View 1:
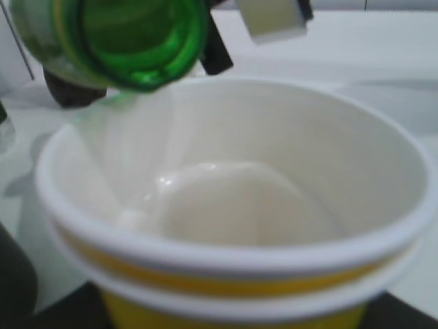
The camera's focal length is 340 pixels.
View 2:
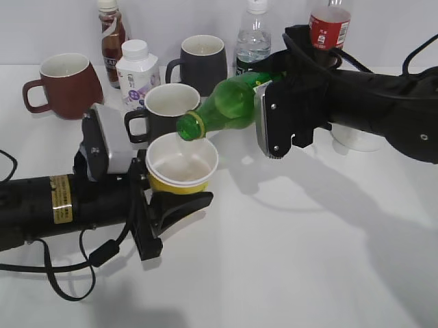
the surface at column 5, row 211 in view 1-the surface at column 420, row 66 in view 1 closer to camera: surface at column 5, row 211 in view 1
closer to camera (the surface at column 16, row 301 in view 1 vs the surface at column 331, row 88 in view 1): surface at column 16, row 301 in view 1
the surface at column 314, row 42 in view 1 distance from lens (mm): 471
